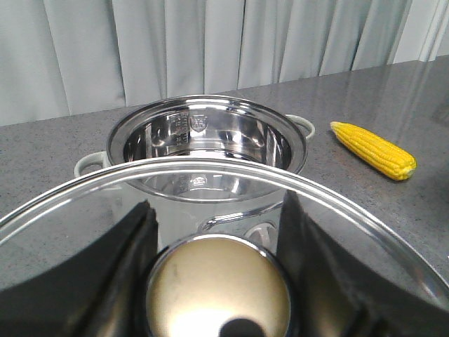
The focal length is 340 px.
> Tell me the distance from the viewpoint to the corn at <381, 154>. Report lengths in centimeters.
58.0 cm
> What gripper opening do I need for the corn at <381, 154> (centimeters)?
5.0 cm
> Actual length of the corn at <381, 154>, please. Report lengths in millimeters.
182 mm
